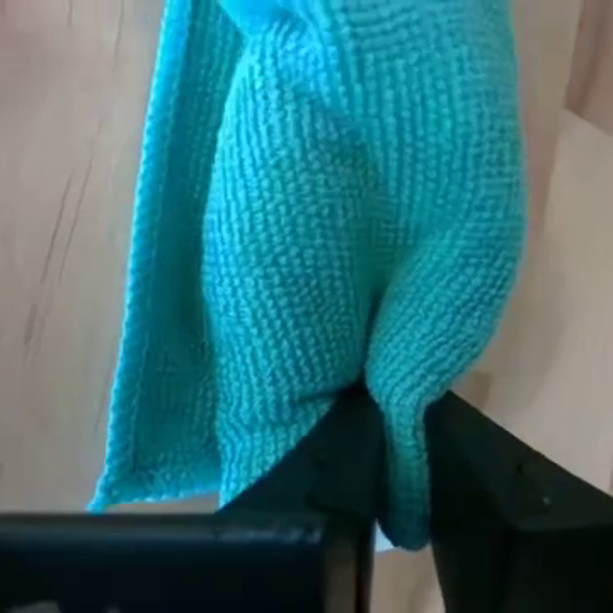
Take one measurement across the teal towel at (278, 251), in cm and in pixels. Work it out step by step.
Physical span ≈ 7.4 cm
Opposite edges: (134, 232), (510, 284)
Span in the image = √((510 − 134)² + (284 − 232)²) = 380 px
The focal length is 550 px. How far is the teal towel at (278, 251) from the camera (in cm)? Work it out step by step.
Distance from the camera = focal length × physical span / span in the image = 550 × 7.4 / 380 = 10.7 cm
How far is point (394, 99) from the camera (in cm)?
9.9
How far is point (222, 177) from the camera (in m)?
0.100
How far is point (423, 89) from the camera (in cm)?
9.9
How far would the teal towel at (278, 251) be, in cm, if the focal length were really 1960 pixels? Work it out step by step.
Distance from the camera = focal length × physical span / span in the image = 1960 × 7.4 / 380 = 38.2 cm
